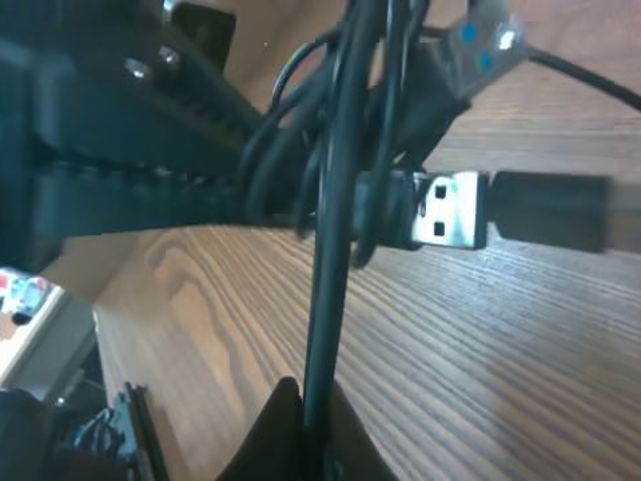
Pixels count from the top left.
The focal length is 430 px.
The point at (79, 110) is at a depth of 9.6 centimeters.
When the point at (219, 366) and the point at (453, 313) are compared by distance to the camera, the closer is the point at (453, 313).
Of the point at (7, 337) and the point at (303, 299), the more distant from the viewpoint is the point at (7, 337).
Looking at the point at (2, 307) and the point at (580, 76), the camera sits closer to the point at (580, 76).
